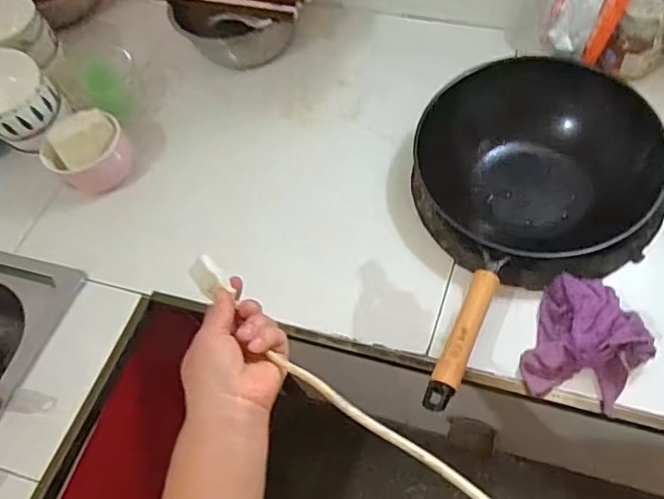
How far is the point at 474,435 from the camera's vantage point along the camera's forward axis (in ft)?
3.409

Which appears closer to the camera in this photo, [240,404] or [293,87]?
[240,404]

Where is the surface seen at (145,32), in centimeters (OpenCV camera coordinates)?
(-31.5, -37.4, 105.0)

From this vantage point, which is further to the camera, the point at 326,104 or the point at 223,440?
the point at 326,104

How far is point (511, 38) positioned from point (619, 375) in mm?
578

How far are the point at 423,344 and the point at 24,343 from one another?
1.701 ft

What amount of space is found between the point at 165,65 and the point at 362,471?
98.0 centimetres

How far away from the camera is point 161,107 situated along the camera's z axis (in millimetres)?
946

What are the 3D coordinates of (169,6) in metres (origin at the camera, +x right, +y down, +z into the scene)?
(-0.248, -0.382, 0.951)

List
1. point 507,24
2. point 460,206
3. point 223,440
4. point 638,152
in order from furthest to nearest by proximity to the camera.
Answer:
point 507,24 > point 460,206 > point 638,152 > point 223,440

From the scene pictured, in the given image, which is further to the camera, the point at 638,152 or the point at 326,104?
the point at 326,104

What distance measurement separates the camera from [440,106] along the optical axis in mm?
744

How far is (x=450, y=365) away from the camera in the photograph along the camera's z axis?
569 mm

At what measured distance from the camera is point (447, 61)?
888 mm

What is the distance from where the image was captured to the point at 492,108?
740mm

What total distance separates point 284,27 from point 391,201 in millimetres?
336

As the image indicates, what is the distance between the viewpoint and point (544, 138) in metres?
0.742

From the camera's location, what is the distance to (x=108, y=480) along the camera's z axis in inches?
29.67

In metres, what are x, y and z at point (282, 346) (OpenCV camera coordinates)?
(-0.039, 0.082, 0.464)

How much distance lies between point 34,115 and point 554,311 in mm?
743

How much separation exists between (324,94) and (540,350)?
529 mm

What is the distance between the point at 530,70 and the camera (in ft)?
2.342

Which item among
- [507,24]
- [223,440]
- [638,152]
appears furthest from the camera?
[507,24]
